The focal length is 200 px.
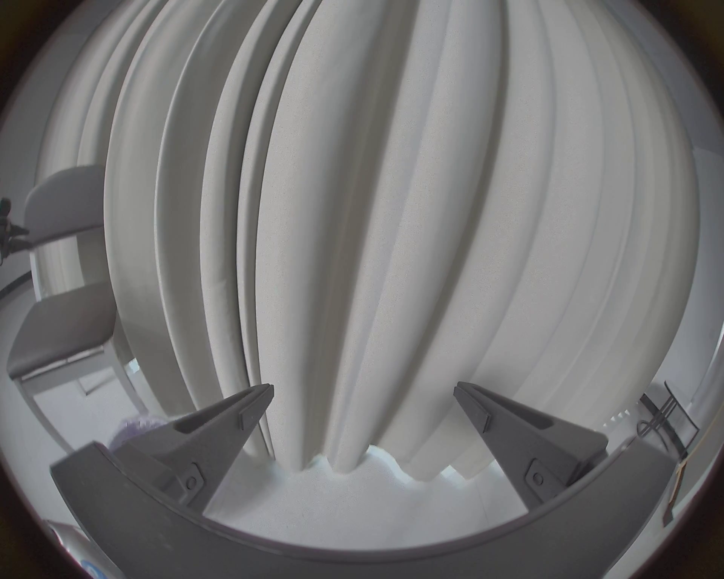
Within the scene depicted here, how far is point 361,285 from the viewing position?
0.957ft

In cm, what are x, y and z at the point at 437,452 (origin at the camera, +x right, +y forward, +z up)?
(19.7, 39.6, -42.2)

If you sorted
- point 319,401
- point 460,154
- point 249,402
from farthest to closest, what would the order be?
point 319,401
point 460,154
point 249,402

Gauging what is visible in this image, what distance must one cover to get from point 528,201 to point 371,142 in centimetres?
25.1

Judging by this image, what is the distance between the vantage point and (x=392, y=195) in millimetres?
234

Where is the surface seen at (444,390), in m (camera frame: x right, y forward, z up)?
(0.178, 0.371, -0.215)

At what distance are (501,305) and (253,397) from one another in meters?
0.35

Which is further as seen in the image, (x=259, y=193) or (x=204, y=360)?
(x=204, y=360)

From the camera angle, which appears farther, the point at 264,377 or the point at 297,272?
the point at 264,377

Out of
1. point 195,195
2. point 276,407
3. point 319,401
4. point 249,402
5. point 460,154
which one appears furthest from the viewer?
point 319,401

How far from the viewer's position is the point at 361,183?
0.785ft

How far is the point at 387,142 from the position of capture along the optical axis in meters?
0.22

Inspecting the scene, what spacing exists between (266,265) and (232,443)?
20.2 centimetres

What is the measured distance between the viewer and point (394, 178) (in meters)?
0.23

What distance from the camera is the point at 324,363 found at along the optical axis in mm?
333

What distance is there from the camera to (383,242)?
254mm

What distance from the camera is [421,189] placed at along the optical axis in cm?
20.4

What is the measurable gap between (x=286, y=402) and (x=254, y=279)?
0.23 meters

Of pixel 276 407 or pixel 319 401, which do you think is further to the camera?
pixel 319 401

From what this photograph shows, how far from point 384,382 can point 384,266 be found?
0.20 m

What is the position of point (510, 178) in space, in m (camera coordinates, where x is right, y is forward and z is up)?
(0.236, 0.236, 0.177)

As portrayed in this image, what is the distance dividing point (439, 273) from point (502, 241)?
5.35 inches

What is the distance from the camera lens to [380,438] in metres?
0.53
